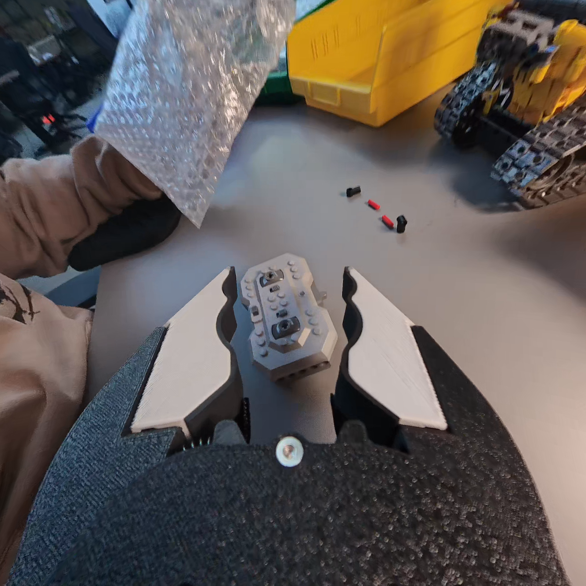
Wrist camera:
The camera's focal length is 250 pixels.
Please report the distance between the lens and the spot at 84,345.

The depth is 26.2 centimetres.

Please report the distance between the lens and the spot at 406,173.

The depth is 28.0 centimetres.

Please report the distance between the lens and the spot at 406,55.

The depth is 29.2 centimetres.

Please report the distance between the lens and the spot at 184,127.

The depth is 16.9 centimetres.

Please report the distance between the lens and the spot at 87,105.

The depth is 441.9 centimetres.

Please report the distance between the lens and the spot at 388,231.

The depth is 24.2 centimetres.

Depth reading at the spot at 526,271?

Depth: 18.5 centimetres.

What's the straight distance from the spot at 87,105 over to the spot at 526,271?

About 664.8 centimetres.

